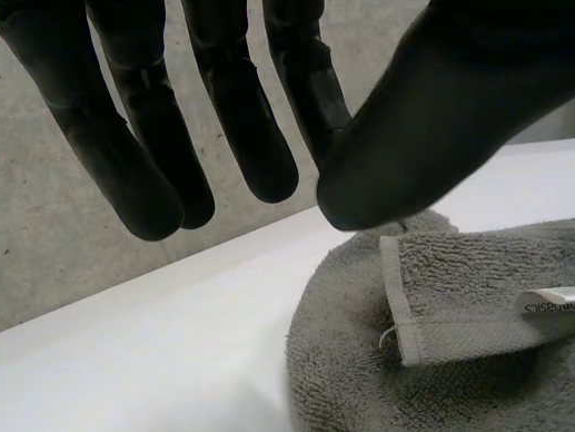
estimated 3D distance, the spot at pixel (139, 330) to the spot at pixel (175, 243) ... 10.3 inches
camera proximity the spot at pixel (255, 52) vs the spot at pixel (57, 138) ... the spot at pixel (57, 138)
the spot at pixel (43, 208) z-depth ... 23.4 inches
